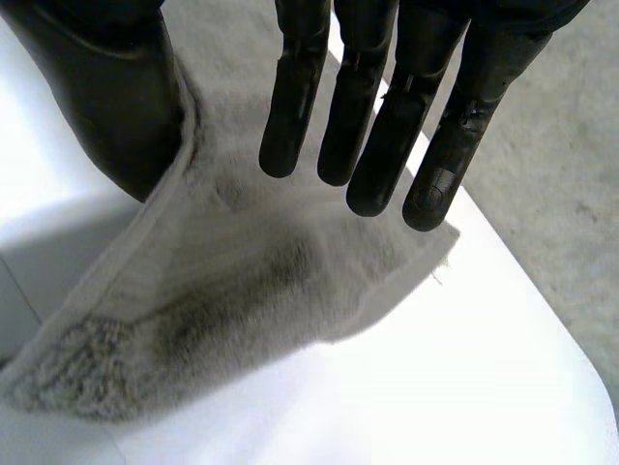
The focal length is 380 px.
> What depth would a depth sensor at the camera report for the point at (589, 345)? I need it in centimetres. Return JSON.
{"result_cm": 53.7}
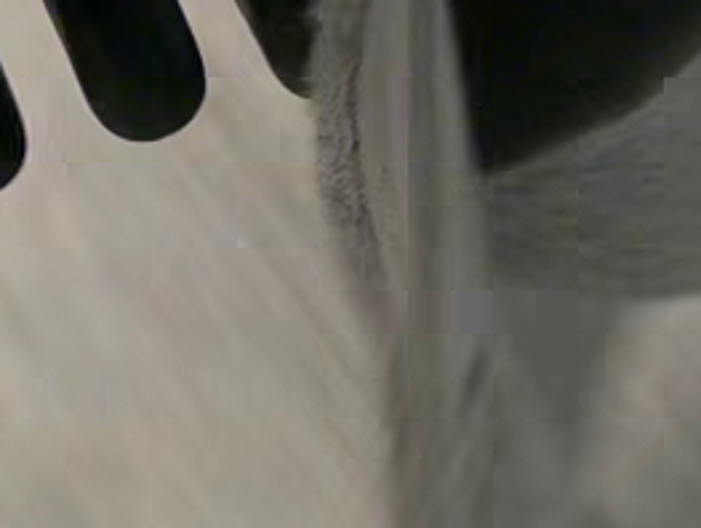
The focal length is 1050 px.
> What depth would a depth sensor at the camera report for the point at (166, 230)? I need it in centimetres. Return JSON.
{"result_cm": 53.2}
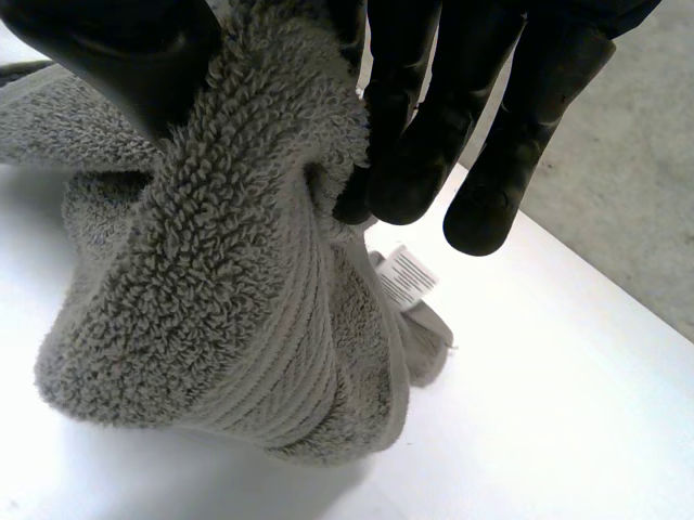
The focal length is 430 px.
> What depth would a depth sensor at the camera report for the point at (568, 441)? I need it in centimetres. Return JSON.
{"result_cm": 33.1}
